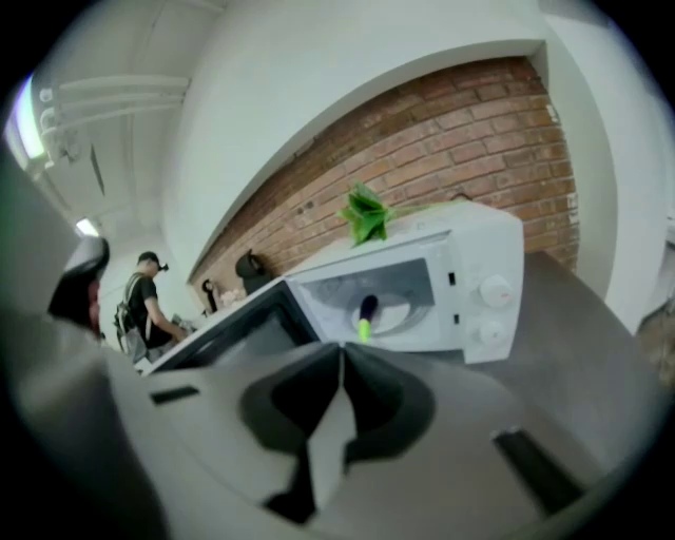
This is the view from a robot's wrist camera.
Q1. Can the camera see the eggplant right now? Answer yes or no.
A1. Yes.

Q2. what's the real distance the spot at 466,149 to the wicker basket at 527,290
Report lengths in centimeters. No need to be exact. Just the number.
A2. Not visible.

